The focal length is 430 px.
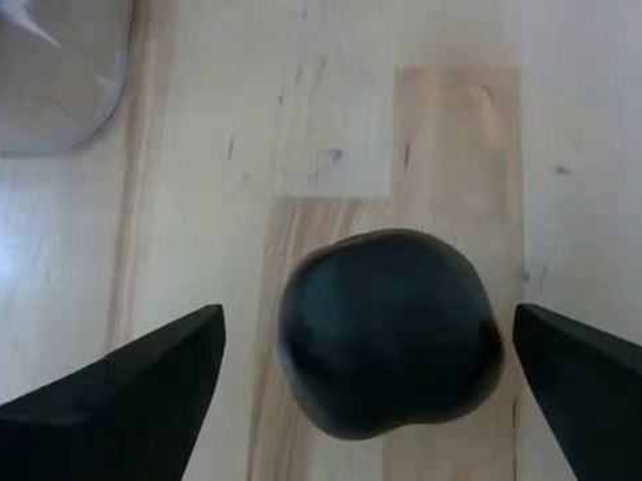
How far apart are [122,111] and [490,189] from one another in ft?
0.467

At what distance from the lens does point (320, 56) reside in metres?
0.162

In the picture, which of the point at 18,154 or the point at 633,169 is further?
the point at 18,154

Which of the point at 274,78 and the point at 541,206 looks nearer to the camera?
the point at 541,206

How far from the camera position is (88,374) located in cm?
6.9

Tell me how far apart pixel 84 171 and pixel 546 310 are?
6.59 inches

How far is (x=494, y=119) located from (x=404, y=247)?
0.071 m

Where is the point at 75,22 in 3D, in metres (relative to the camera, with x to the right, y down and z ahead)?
(-0.103, -0.092, 0.183)

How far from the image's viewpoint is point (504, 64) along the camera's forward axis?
0.493 ft

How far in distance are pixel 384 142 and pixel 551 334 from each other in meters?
0.087

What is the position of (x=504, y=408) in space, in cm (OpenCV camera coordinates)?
(5.8, 5.3, 13.3)

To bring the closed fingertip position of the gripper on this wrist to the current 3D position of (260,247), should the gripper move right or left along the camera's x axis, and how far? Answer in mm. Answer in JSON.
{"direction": "left", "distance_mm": 35}

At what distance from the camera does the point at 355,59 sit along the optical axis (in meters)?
0.160

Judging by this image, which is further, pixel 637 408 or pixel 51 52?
pixel 51 52

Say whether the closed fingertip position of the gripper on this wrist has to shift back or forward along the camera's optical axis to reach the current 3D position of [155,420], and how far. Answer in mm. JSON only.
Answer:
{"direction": "back", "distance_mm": 35}

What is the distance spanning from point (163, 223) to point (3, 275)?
68mm

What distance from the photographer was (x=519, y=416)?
132 mm

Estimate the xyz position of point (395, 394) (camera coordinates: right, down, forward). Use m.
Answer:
(0.017, 0.035, 0.096)

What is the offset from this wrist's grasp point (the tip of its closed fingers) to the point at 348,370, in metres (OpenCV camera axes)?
(-0.007, 0.009, -0.013)

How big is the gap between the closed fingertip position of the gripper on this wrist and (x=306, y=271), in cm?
2.1

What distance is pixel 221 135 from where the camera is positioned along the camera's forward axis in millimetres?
164

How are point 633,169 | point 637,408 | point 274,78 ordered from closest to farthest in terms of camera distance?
point 637,408 → point 633,169 → point 274,78

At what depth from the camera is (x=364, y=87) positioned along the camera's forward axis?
15.7 centimetres

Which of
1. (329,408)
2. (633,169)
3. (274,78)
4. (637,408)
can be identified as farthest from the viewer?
(274,78)

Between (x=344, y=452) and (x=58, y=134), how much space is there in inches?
6.41

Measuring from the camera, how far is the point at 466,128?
14.9 centimetres

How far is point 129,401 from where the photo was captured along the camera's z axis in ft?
0.215
